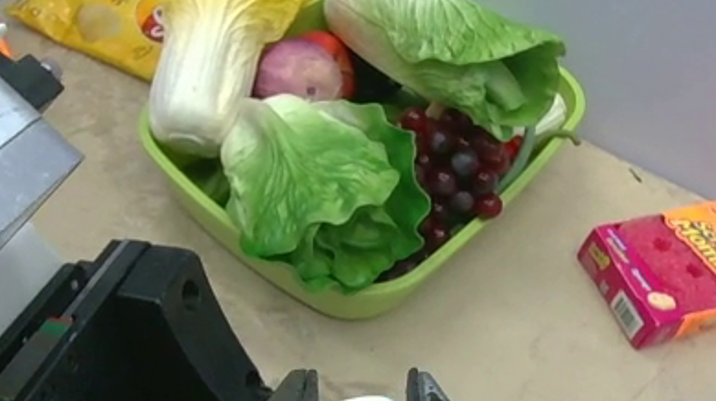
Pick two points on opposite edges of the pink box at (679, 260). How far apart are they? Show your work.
Real span ≈ 11.2 cm
Opposite edges: (665, 211), (701, 331)
Apparent span = √((701 - 665)² + (331 - 211)²) = 125 px
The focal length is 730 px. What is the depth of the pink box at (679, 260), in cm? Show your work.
Depth = focal length × real span / apparent span = 730 × 11.2 / 125 = 65.4 cm
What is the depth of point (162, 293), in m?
0.163
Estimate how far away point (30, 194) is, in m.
0.111
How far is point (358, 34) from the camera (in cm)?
62.1
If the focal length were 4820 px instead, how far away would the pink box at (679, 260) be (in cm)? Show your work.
Depth = focal length × real span / apparent span = 4820 × 11.2 / 125 = 431.9 cm
